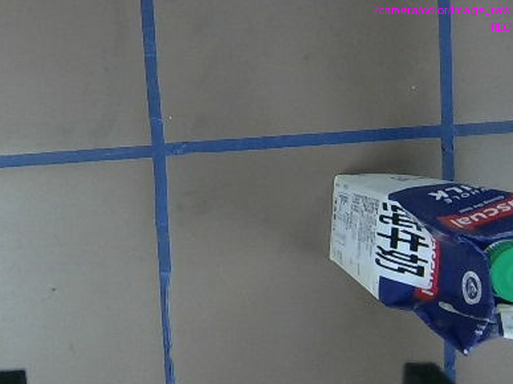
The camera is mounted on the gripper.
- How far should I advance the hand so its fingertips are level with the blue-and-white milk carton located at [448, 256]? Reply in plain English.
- The blue-and-white milk carton located at [448, 256] lies ahead of the gripper tips, along the gripper axis, by 194 millimetres.
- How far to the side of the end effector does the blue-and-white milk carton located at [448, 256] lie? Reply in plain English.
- Measured sideways from the fingers, the position of the blue-and-white milk carton located at [448, 256] is 150 millimetres to the right.
